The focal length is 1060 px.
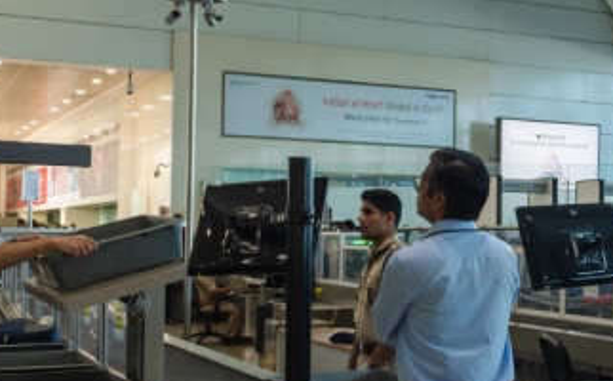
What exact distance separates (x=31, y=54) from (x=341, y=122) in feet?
13.9

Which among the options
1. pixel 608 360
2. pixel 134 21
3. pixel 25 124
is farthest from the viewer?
pixel 25 124

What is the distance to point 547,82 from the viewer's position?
1696cm

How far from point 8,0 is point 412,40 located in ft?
18.5

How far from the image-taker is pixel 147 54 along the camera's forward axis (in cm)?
1471

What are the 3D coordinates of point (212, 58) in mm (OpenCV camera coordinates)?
(-1250, -1804, 14895)

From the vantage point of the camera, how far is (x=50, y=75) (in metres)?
16.0

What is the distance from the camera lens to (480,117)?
1646 cm

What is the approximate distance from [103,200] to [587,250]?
636 inches

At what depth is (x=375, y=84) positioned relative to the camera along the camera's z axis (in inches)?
619

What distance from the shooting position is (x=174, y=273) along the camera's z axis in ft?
10.2

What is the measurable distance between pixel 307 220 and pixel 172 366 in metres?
2.25

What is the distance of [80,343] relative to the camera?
16.6 feet

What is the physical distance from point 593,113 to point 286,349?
50.6 ft

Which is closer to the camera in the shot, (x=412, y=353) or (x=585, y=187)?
(x=412, y=353)

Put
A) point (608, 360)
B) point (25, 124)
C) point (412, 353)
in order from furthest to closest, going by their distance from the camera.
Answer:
1. point (25, 124)
2. point (608, 360)
3. point (412, 353)

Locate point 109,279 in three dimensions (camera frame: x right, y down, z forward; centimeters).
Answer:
(-53, 24, 304)

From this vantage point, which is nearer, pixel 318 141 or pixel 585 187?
pixel 585 187

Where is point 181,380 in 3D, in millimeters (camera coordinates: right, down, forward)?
(-481, 747, 4289)

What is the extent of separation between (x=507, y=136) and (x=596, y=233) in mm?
13413

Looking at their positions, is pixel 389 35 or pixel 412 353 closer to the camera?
pixel 412 353

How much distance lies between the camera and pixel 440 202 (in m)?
2.75

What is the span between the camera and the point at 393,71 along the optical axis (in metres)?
15.9
